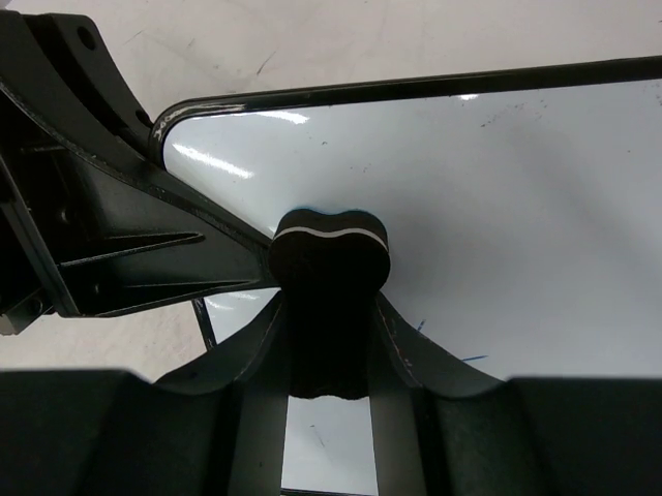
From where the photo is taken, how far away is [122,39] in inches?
14.03

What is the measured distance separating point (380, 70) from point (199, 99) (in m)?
0.200

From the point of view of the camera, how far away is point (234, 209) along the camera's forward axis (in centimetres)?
15.6

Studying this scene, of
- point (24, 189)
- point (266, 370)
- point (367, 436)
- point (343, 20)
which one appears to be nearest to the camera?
point (266, 370)

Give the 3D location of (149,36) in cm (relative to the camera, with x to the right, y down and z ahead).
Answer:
(-16.1, -19.1, 35.1)

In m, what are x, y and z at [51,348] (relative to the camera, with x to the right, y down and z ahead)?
(-0.211, 0.072, 0.300)

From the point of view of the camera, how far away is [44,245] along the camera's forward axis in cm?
13.2

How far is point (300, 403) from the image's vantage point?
20.4 centimetres

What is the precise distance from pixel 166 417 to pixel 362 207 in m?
0.117

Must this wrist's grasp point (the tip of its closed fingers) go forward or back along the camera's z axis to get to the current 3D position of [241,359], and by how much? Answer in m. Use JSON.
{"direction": "back", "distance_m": 0.065}

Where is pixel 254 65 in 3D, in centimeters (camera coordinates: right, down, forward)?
(-6.2, -15.2, 32.4)

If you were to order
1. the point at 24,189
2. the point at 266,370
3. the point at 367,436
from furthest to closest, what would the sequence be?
the point at 367,436 → the point at 24,189 → the point at 266,370

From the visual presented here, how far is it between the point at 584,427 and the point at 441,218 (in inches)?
4.67

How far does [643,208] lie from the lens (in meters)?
0.134

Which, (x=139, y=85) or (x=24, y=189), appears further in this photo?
(x=139, y=85)

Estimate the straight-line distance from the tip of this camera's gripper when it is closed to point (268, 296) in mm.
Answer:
36

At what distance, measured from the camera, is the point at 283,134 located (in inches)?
5.51

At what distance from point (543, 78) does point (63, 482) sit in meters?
0.143

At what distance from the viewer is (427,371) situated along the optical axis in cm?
7.8

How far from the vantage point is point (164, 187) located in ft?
0.464

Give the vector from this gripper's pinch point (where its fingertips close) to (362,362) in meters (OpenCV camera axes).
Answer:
(0.013, 0.023, 0.001)

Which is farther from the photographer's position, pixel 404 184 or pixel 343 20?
pixel 343 20

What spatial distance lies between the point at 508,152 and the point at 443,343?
8.4 cm

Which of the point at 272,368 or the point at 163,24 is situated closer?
the point at 272,368

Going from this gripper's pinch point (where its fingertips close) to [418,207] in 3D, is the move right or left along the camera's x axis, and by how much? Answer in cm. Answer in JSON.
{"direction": "right", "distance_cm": 3.2}

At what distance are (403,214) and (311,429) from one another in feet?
0.424

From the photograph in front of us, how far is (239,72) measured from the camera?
12.79 inches
